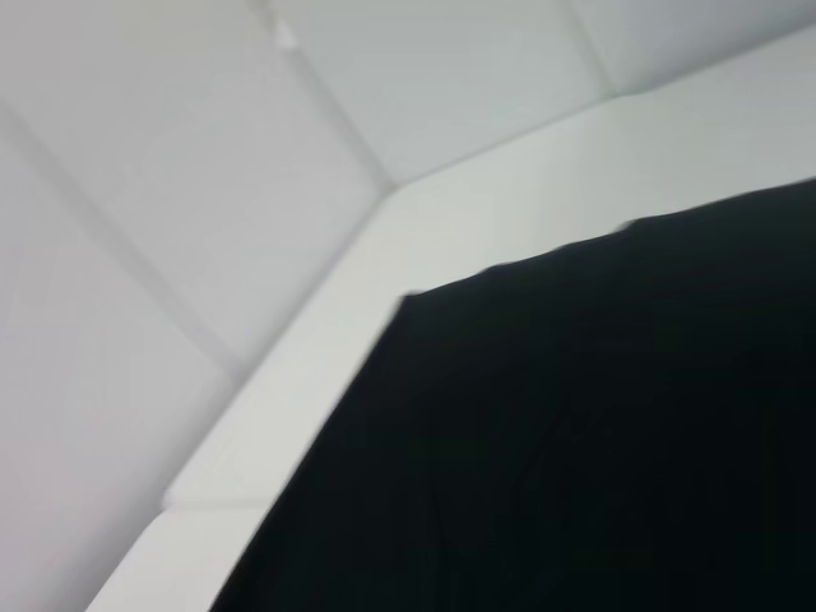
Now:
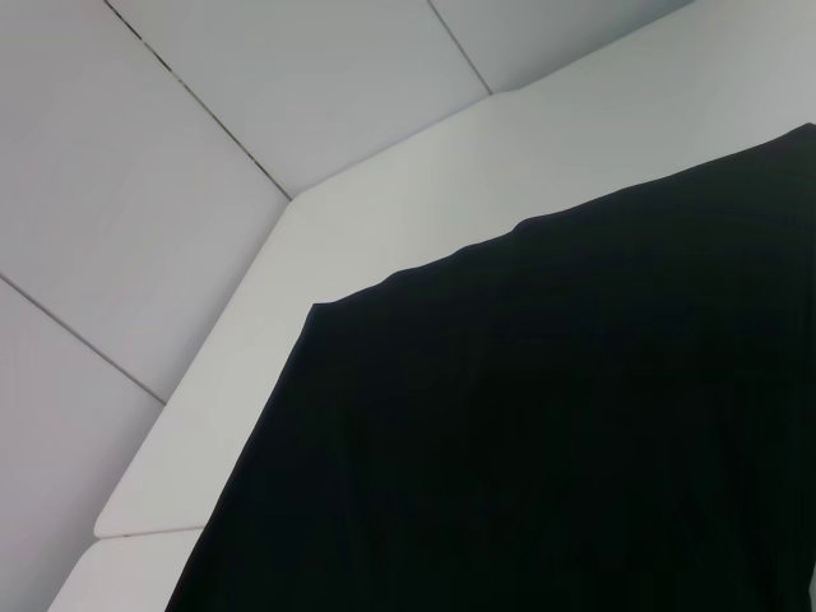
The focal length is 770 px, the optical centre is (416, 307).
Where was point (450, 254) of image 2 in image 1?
[552, 250]
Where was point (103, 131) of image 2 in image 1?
[219, 111]
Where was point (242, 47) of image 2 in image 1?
[358, 38]
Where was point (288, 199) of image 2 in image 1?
[385, 193]
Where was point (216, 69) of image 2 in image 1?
[330, 59]
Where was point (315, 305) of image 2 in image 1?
[402, 295]
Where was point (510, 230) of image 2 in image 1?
[619, 229]
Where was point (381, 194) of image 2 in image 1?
[480, 191]
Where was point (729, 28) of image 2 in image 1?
out of view
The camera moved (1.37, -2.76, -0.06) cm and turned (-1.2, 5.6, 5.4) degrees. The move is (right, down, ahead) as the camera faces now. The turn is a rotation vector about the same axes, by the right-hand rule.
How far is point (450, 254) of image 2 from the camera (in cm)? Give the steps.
In image 1: (552, 250)
Lens distortion: small
With the camera's turn undone = (552, 250) rotated by (1.2, -5.6, -5.4) degrees = (469, 226)
Parallax in y = 226 − 254 = -28 px
Pixels from centre = 226 − 307 = -81 px
Depth = (focal length × move down − pixels from centre × move ahead) ÷ parallax = (770 × (-2.76) − (-81) × (-0.06)) ÷ (-28) = (-2125.2 − 4.86) ÷ (-28) = -2130.06 ÷ (-28) = 76.1 cm
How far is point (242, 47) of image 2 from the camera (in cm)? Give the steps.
In image 1: (358, 38)
Lens distortion: small
With the camera's turn undone = (358, 38) rotated by (1.2, -5.6, -5.4) degrees = (254, 26)
Parallax in y = 26 − 47 = -21 px
Pixels from centre = 26 − 307 = -281 px
Depth = (focal length × move down − pixels from centre × move ahead) ÷ parallax = (770 × (-2.76) − (-281) × (-0.06)) ÷ (-21) = (-2125.2 − 16.86) ÷ (-21) = -2142.06 ÷ (-21) = 102.0 cm
